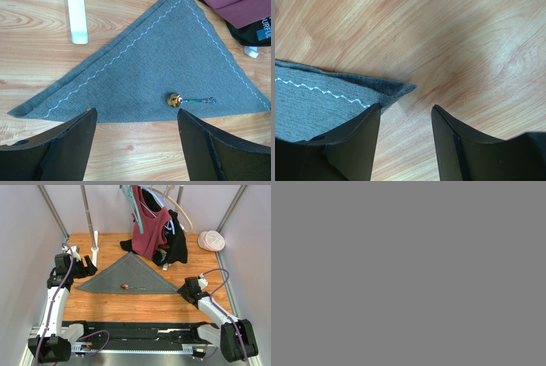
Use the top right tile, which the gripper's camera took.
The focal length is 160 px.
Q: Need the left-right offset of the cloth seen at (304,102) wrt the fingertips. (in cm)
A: left by 13.7
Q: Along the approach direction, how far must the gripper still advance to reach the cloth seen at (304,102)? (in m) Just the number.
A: 0.043
